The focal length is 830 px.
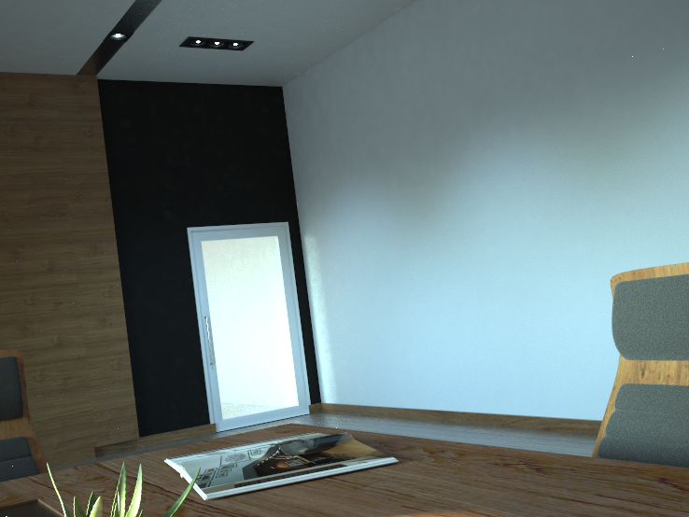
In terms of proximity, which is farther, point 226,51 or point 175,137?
point 175,137

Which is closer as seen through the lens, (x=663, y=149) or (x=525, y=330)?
(x=663, y=149)

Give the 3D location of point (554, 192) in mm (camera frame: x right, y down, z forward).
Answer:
(1541, -482, 6102)

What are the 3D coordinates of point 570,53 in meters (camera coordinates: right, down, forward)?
(1.60, -1.44, 5.89)

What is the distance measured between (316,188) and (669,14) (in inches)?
179

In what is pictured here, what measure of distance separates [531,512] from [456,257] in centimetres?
599

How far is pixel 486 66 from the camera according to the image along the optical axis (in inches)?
261

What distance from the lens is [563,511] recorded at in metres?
1.14

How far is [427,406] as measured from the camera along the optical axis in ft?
24.9

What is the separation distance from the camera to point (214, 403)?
8.61m

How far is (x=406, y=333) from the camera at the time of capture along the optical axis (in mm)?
7790

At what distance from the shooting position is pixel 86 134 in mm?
8148

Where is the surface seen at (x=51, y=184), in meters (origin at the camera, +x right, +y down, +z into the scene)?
(-2.79, -0.71, 7.91)

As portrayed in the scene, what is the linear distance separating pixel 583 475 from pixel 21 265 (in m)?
7.19

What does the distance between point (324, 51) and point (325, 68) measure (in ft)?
0.90

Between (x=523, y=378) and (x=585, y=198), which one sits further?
(x=523, y=378)

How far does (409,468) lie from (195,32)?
21.3 ft

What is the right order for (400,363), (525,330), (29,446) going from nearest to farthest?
(29,446) → (525,330) → (400,363)

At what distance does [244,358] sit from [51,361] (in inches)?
79.8

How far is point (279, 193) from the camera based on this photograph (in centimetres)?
930

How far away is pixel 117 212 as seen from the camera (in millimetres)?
8314

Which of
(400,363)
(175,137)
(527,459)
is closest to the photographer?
(527,459)

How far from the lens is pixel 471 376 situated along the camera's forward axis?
23.1ft
